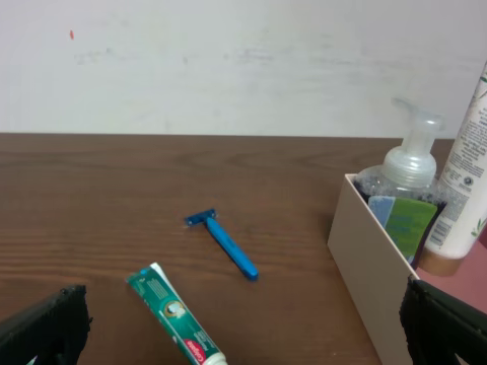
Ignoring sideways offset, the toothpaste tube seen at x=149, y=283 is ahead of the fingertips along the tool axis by 16 cm.
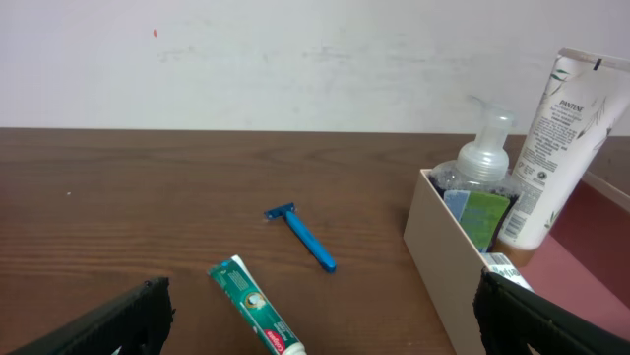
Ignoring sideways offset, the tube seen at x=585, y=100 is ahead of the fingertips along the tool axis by 19 cm.
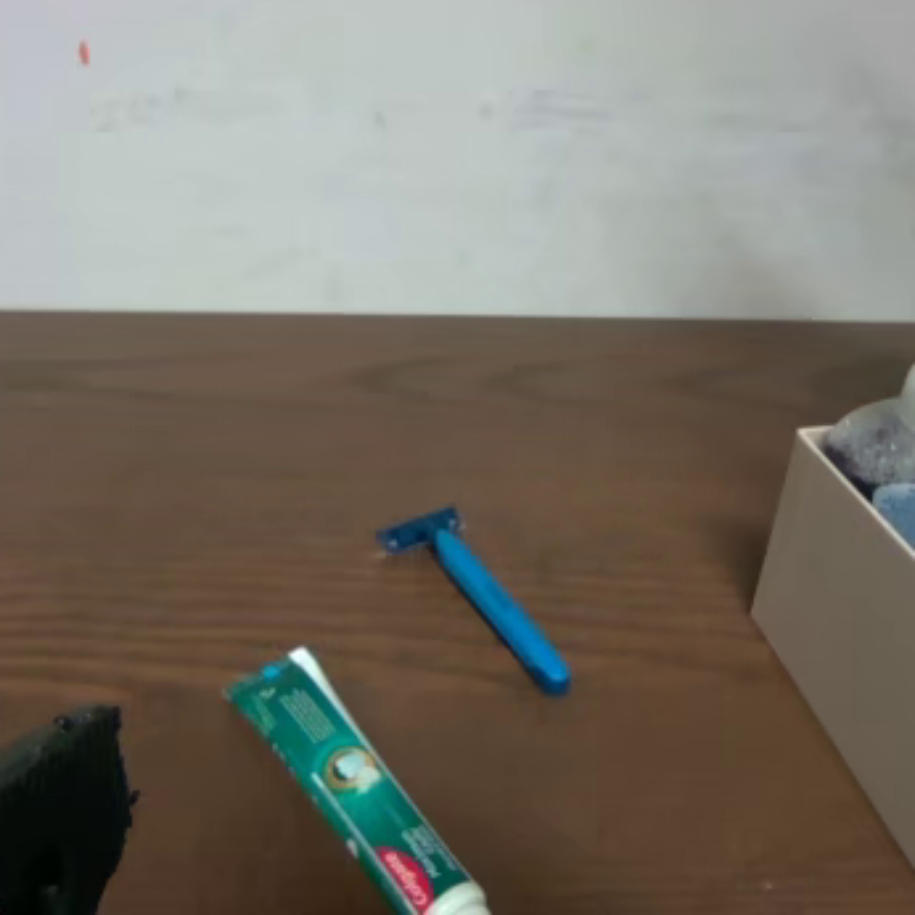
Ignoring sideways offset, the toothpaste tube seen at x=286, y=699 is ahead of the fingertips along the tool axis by 16 cm.
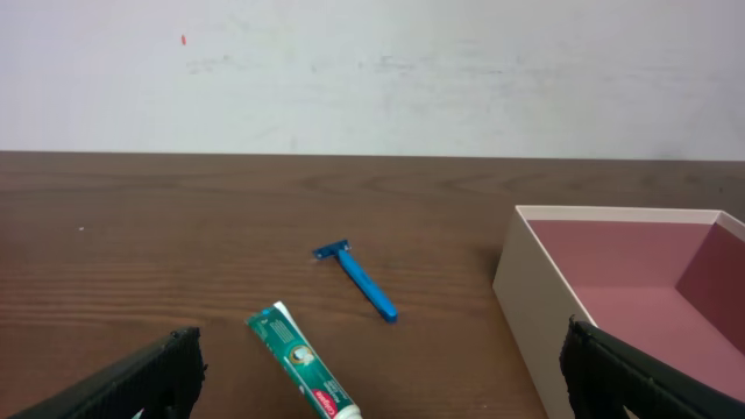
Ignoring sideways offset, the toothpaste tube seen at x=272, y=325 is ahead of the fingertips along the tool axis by 16 cm.
